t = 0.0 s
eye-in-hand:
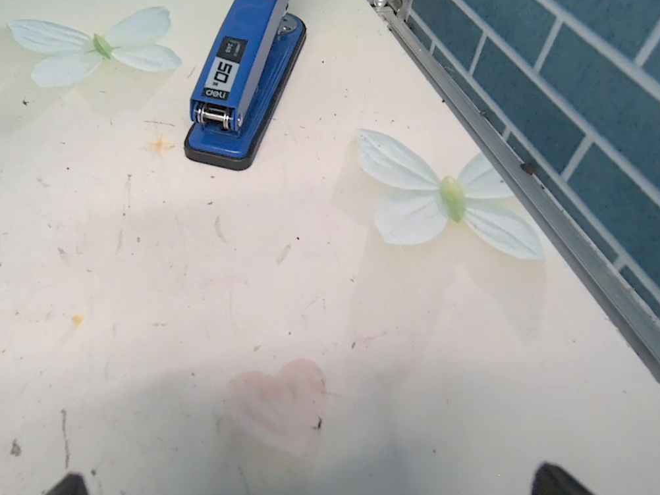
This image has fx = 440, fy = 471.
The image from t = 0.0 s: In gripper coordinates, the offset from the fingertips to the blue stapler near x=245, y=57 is 2.8 centimeters left, 6.2 centimeters up and 18.6 centimeters forward.
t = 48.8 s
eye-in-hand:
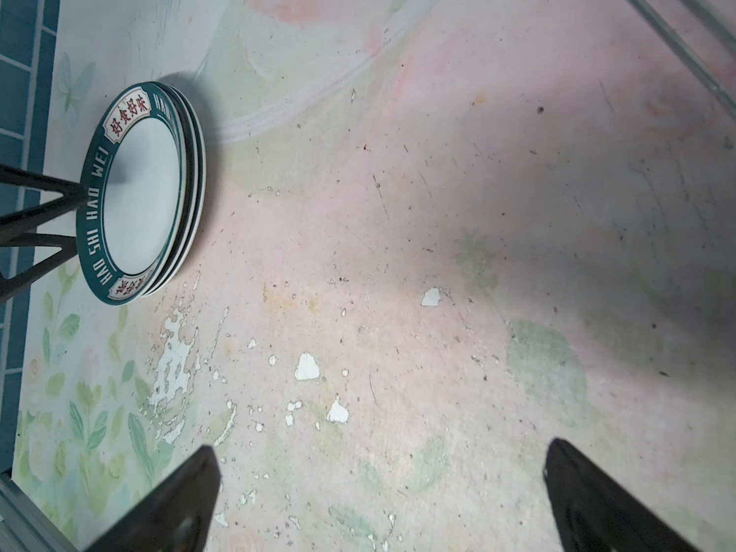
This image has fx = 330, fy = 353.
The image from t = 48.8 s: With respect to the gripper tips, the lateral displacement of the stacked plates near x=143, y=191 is 21.9 centimeters left.
